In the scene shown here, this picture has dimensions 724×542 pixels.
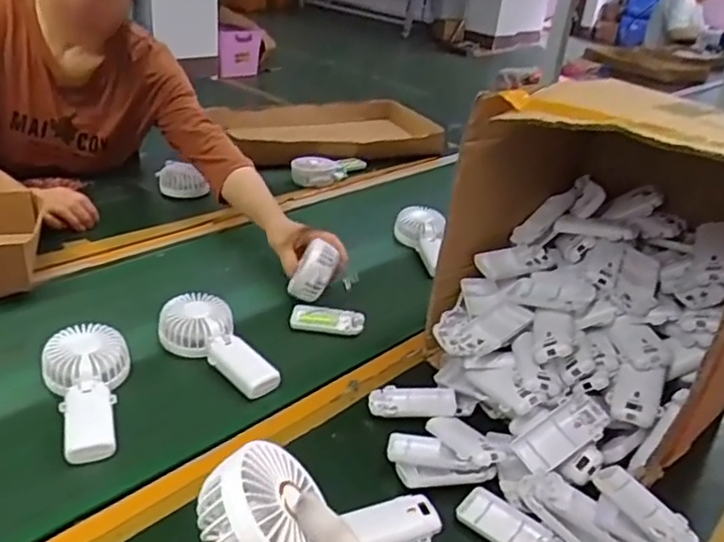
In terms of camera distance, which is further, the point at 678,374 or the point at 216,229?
the point at 216,229

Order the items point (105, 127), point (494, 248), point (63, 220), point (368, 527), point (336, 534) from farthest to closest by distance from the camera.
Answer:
point (105, 127) > point (63, 220) > point (494, 248) > point (368, 527) > point (336, 534)

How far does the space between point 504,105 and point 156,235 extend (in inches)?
24.05

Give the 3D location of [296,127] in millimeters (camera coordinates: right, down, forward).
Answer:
(-162, -355, 1590)

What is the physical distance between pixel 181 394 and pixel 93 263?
0.33 meters

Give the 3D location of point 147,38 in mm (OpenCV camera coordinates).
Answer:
(-378, -409, 1131)

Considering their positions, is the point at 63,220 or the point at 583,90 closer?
the point at 583,90

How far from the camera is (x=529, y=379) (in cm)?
66.1

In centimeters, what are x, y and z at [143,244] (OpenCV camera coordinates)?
(-34.2, -4.1, 100.4)

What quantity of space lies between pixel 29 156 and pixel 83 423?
28.23 inches

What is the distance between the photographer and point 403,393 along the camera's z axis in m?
0.74

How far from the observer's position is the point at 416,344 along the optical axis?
0.83 metres

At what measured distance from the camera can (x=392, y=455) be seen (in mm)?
652

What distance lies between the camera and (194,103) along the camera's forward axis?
112.6 cm

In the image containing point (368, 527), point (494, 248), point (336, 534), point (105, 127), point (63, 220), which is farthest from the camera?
point (105, 127)

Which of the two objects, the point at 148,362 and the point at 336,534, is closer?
the point at 336,534

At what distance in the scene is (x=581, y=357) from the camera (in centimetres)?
67.1

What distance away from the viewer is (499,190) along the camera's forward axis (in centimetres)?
76.3

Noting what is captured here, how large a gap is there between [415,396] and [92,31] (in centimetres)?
83.3

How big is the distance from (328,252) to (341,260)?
0.03m

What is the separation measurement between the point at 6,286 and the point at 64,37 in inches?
18.77

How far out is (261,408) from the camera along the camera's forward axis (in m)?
0.72

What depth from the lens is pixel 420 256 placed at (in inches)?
41.38
